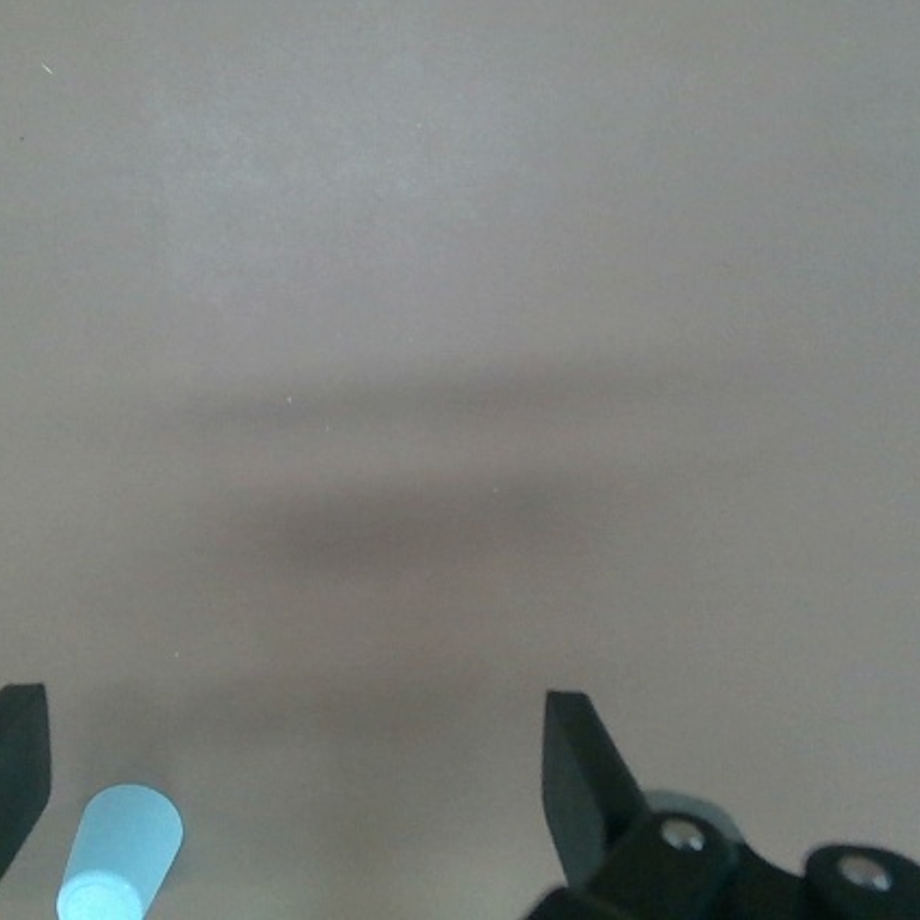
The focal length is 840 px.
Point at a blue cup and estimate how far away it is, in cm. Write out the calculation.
Position in the image: (120, 851)
Edges: (72, 842), (165, 873)
Size in pixels = √((165 - 72)² + (873 - 842)²) = 98 px
Physical size ≈ 6.7 cm
Distance from the camera = focal length · physical size / size in pixels = 840 · 6.7 / 98 = 57.4 cm
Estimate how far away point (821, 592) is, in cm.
59.4
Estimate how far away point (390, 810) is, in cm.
62.2
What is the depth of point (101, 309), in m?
0.561
